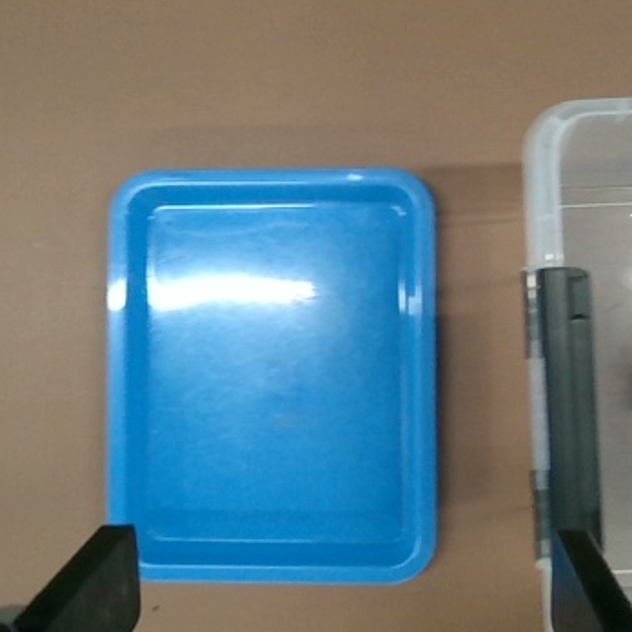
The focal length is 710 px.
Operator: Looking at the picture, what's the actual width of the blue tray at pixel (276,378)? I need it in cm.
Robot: About 26.8 centimetres
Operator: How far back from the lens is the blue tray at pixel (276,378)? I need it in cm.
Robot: About 59.4 centimetres
